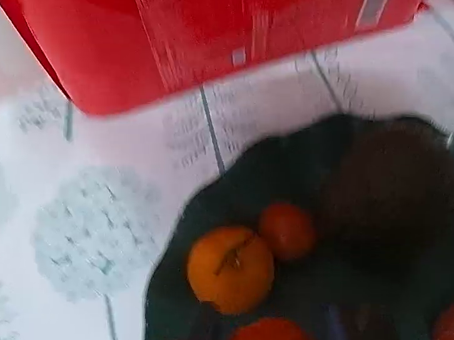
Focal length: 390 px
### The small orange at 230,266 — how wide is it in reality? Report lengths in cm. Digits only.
3.9

